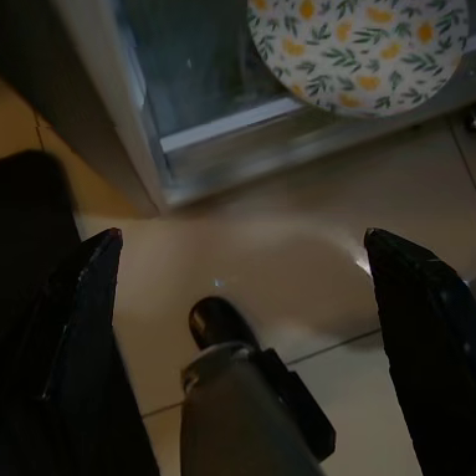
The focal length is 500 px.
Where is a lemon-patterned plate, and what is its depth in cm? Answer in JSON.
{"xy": [358, 11], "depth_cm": 33.0}
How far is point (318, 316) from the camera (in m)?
0.619
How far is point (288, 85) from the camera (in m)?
0.320
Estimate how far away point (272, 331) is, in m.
0.615
